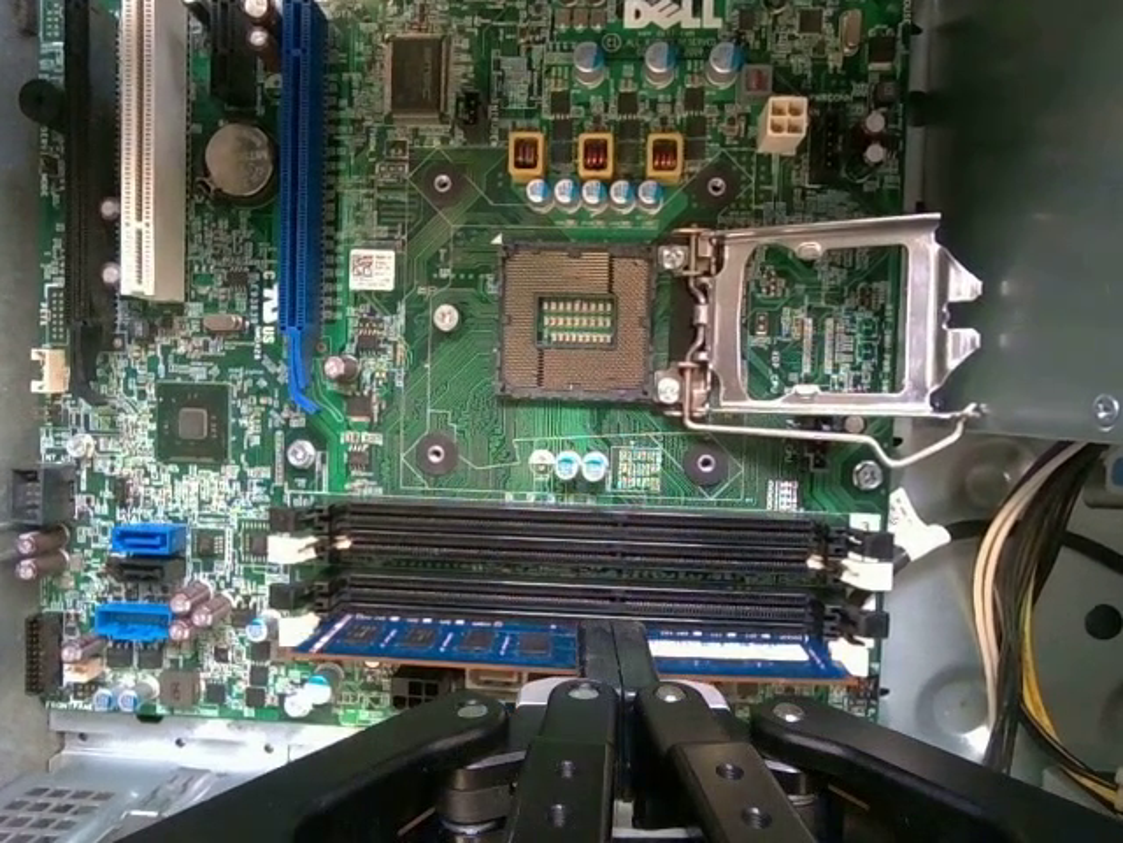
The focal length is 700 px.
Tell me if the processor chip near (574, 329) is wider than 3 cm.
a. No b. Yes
b.
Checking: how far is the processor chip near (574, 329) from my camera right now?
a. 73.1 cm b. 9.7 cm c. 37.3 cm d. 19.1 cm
d.
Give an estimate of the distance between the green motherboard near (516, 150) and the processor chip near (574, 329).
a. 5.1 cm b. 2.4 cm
a.
